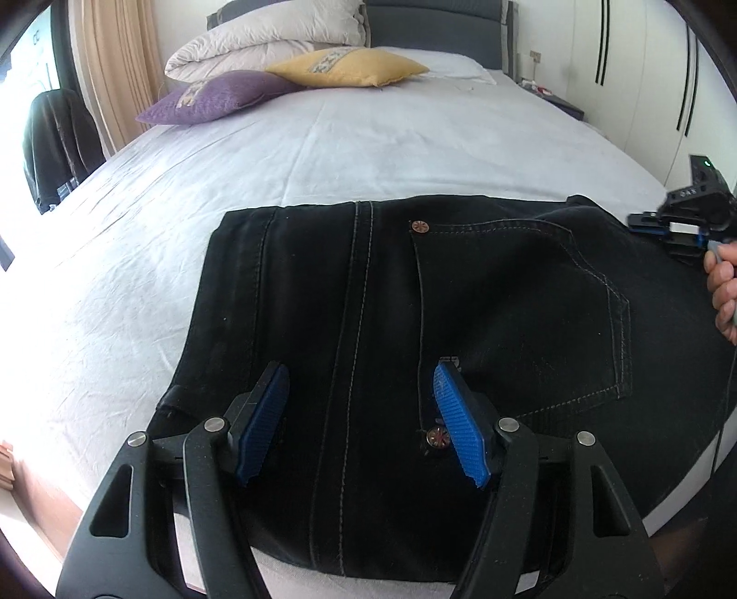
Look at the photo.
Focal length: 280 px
the point at (x=418, y=115) vs the point at (x=249, y=476) nearer camera: the point at (x=249, y=476)
viewer distance to the point at (x=168, y=272): 0.23 m
Euclidean the point at (x=458, y=144)–the point at (x=249, y=476): 0.46 m
nearest pick (the point at (x=167, y=327), the point at (x=458, y=144)): the point at (x=167, y=327)
